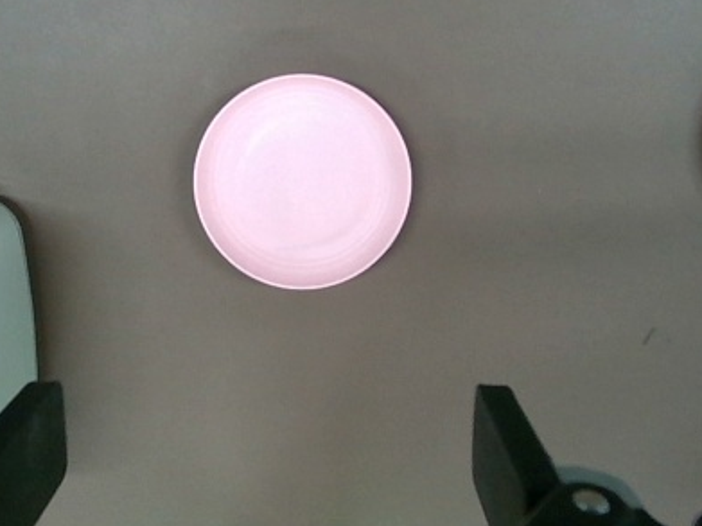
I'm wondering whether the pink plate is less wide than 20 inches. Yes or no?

yes

